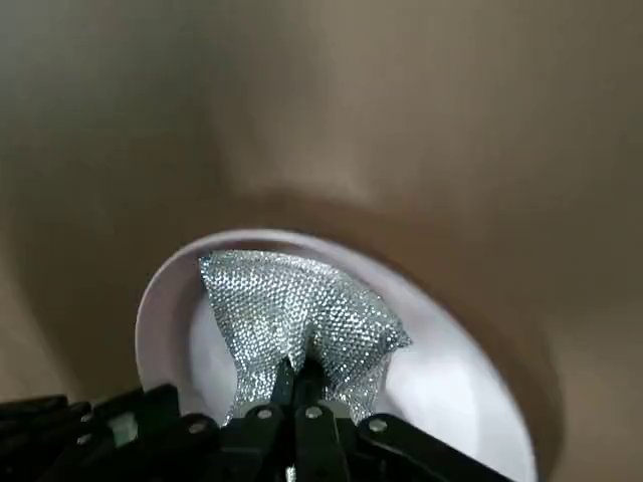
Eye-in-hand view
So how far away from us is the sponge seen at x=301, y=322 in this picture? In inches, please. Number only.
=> 5.8
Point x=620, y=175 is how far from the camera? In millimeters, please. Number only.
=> 107
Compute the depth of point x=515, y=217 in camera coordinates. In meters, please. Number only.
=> 0.122
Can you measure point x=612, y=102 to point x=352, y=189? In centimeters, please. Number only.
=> 7.9
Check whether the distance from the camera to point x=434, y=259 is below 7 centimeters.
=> no
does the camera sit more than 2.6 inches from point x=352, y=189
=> yes
